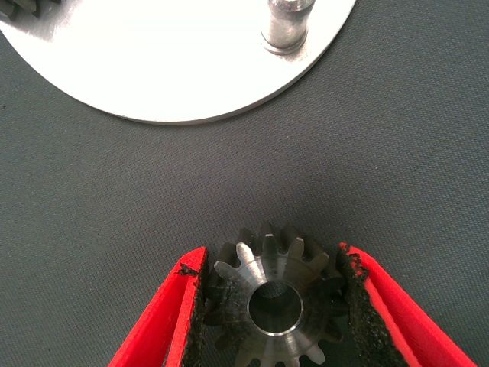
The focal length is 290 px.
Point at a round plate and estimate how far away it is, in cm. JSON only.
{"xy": [153, 61], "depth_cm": 10.3}
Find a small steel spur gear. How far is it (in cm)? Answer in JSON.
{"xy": [272, 282], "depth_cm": 8.2}
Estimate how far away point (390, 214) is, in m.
0.109
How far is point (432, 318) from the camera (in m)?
0.108
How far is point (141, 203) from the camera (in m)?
0.109
